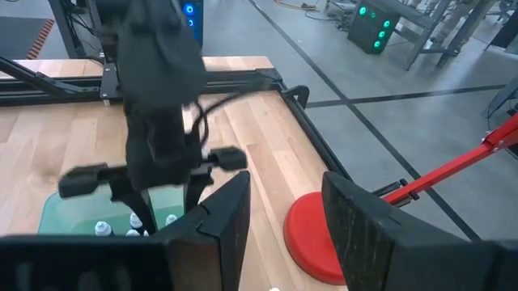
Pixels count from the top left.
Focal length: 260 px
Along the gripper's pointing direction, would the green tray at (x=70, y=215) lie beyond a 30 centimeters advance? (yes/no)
no
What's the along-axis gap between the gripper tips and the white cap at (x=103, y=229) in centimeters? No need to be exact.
19 centimeters
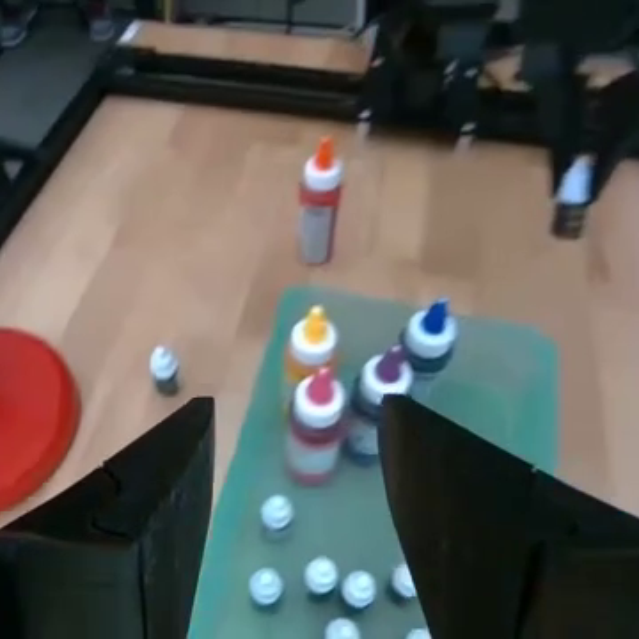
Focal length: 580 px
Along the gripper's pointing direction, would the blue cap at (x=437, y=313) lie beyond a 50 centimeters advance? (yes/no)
no
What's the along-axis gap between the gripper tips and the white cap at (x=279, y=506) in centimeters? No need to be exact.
19 centimeters
